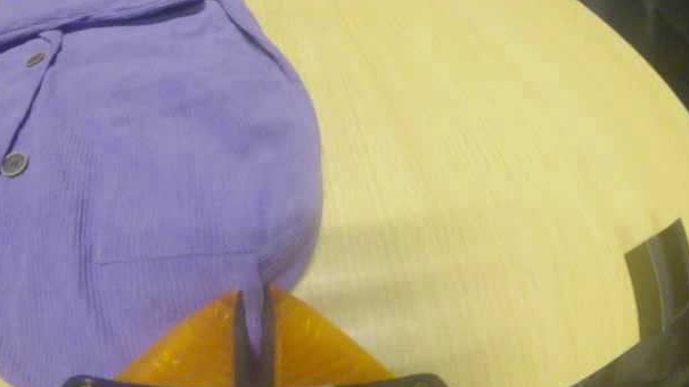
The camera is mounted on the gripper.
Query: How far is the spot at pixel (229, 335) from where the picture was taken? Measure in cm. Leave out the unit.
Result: 10.8
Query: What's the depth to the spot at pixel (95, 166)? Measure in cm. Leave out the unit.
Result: 16.1
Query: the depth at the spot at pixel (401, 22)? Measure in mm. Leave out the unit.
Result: 271
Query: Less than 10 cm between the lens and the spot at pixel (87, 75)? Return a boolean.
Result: false
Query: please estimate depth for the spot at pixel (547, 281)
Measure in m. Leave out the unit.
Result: 0.160
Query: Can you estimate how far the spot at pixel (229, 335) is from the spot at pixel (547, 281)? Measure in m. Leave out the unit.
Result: 0.148
